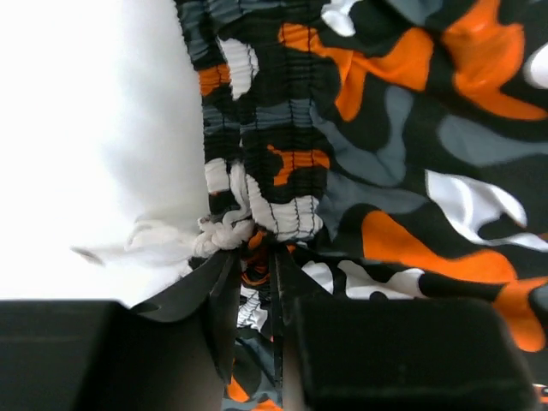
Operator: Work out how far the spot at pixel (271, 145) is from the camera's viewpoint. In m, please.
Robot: 0.107 metres
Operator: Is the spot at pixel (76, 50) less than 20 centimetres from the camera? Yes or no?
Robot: yes
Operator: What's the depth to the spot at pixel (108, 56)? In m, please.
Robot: 0.104 metres
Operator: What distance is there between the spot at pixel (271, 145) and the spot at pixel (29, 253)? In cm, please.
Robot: 14.7 centimetres
